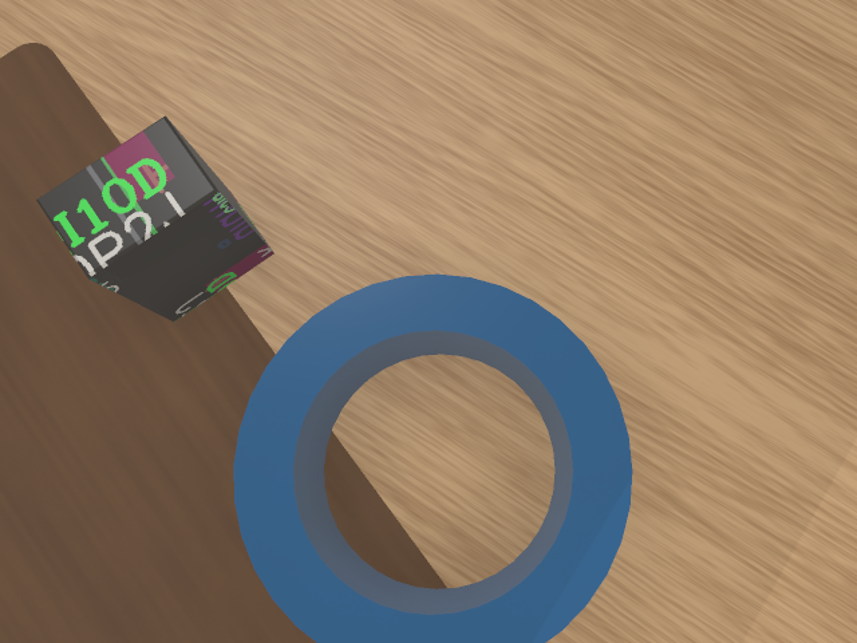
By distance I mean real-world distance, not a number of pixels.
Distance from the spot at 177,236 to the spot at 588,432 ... 0.13 m
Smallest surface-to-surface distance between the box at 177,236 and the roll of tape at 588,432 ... 0.04 m
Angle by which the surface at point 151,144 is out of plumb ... 90 degrees
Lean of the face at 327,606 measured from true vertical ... 90 degrees
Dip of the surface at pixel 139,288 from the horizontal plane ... 90 degrees
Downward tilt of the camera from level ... 79 degrees
